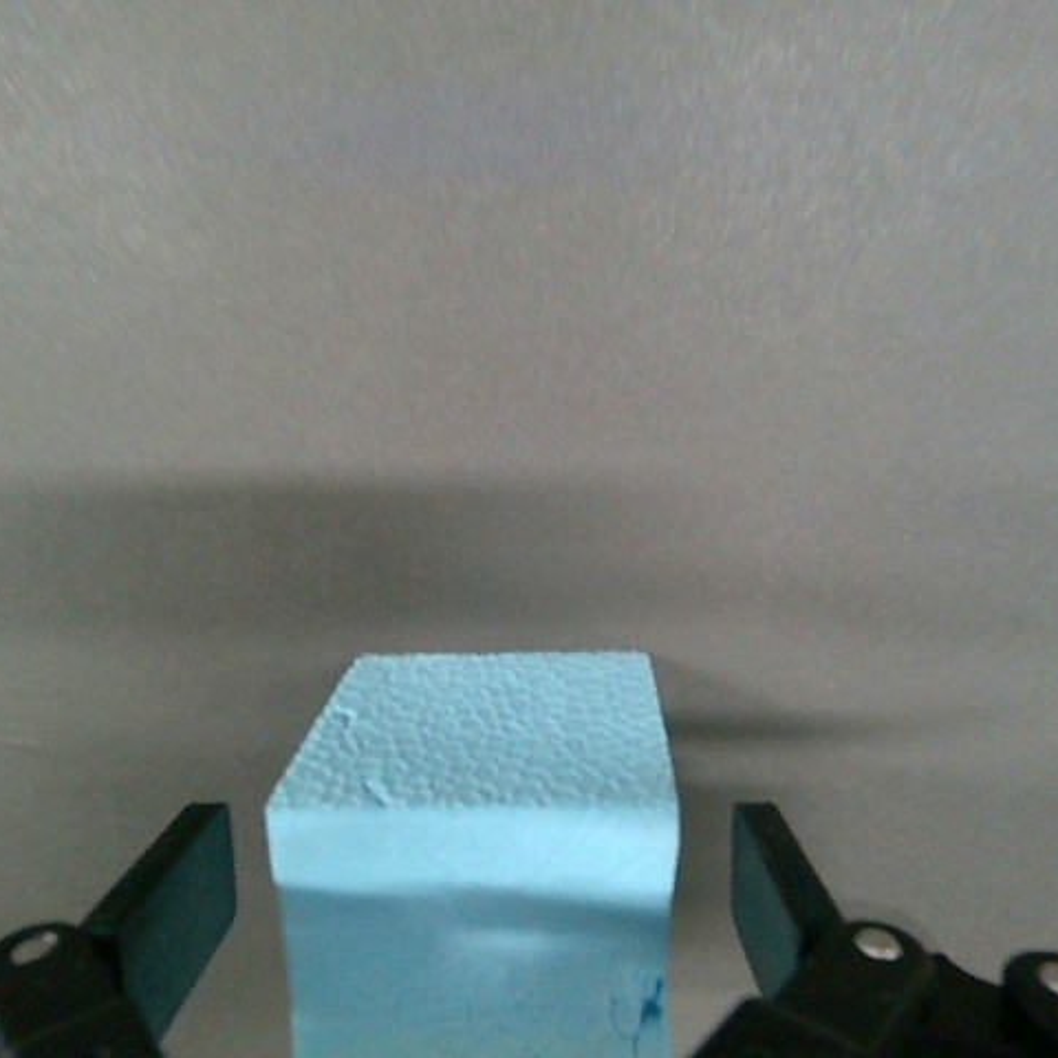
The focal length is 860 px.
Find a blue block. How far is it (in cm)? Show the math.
Position in the image: (474, 805)
Edge pixels: (272, 855), (675, 855)
Size in the image = 675 - 272 = 403 px
True size ~ 5.6 cm
Distance from the camera = focal length * true size / size in the image = 860 * 5.6 / 403 = 12.0 cm
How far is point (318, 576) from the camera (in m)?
0.17
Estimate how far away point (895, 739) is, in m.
0.18
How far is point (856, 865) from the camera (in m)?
0.18
